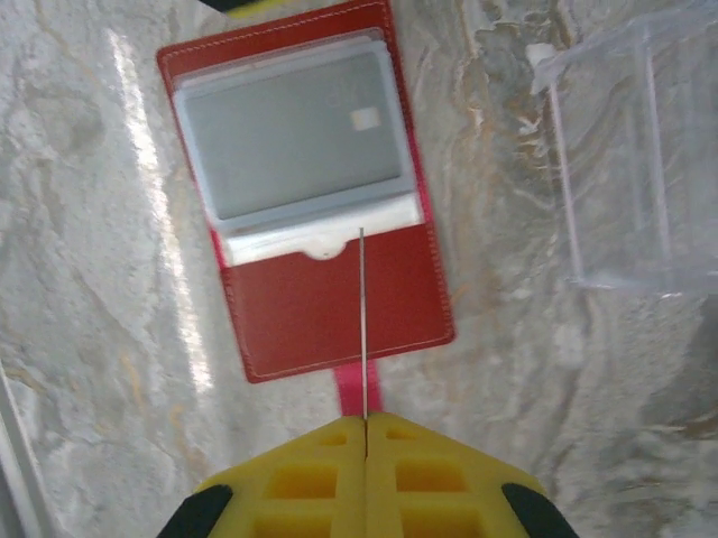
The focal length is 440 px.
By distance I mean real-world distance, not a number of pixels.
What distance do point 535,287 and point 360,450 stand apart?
16.4 cm

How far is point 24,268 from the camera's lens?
0.214 m

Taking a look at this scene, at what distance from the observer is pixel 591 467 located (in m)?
0.229

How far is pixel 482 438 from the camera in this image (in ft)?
0.743

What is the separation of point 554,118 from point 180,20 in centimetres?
17.4

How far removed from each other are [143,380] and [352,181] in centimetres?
14.8

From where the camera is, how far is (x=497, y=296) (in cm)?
21.3

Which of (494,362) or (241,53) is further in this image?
(494,362)

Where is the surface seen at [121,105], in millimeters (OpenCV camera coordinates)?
(-110, -76, 200)

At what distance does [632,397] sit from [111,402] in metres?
0.268

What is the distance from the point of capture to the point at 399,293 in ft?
0.678

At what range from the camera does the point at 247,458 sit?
0.231m

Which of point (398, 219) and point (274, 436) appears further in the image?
point (274, 436)

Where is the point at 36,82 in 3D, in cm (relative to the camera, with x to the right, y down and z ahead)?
(-14.9, -8.6, 19.9)

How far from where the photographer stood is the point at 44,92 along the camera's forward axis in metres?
0.200

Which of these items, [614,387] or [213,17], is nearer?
[213,17]

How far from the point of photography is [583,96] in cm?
19.6

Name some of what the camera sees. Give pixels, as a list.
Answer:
- clear plastic stand (628,168)
- thin credit card (362,325)
